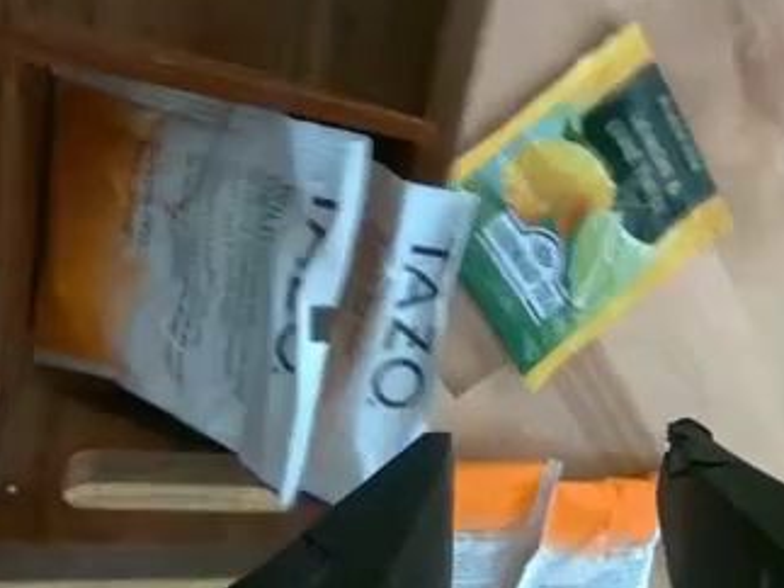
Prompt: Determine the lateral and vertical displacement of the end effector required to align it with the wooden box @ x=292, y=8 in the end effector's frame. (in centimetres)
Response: left 5.3cm, up 6.3cm

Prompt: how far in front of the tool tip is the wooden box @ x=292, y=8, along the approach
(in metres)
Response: 0.080m

